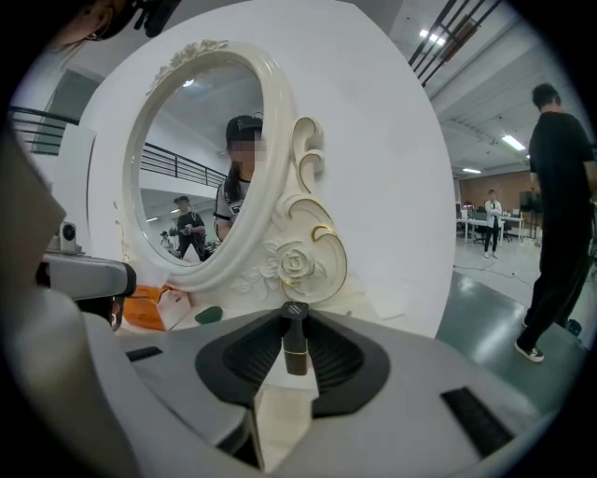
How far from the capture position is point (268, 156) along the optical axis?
19.2cm

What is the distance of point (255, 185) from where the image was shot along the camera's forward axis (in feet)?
0.654

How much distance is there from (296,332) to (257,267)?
0.154 meters

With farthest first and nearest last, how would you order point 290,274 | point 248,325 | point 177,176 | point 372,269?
1. point 177,176
2. point 372,269
3. point 290,274
4. point 248,325

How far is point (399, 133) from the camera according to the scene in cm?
20.0

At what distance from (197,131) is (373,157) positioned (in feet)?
17.236

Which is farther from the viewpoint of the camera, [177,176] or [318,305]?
[177,176]

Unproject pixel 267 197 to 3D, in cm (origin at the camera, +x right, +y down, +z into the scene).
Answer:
(-4.8, -5.8, 20.2)

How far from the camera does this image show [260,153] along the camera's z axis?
19.2 centimetres

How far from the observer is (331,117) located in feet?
0.651

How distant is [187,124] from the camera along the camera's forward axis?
8.910 ft

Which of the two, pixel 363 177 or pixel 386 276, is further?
pixel 386 276

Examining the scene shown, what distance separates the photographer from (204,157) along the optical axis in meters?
3.947

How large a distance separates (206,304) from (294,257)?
23.2cm

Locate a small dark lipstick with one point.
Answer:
[296, 347]

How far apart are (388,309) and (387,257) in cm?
13.2

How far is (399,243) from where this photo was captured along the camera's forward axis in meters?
0.238

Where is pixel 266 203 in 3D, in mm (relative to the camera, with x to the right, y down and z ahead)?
(-49, -49, 204)
